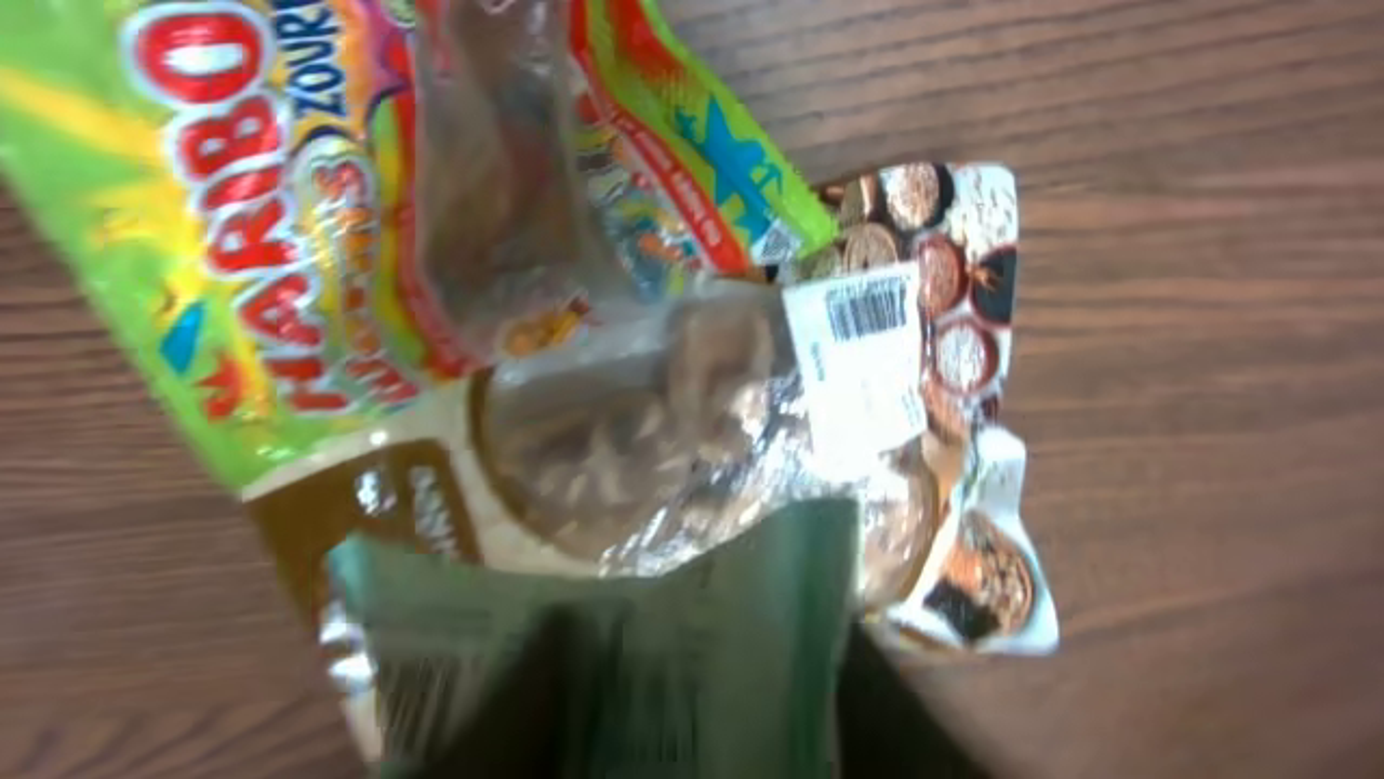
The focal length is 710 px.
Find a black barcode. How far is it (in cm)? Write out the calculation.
Position in the image: (868, 312)
Opposite edges: (828, 317), (904, 301)
Size in the image = sqrt((904 - 828)**2 + (317 - 301)**2) = 78 px
Real size ~ 2.2 cm
Distance from the camera = focal length * real size / size in the image = 710 * 2.2 / 78 = 20.0 cm
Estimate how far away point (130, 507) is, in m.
0.23
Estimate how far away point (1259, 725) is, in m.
0.31
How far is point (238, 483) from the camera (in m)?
0.20
